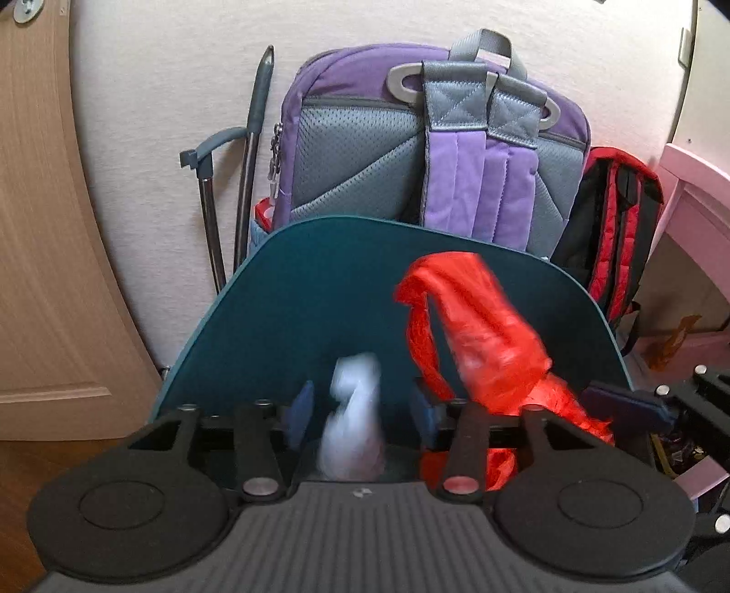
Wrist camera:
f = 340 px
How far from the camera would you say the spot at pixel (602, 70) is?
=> Approx. 339 mm.
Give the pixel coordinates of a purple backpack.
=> (434, 151)
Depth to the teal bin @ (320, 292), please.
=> Approx. 257 mm.
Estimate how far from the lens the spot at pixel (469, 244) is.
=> Approx. 236 mm.
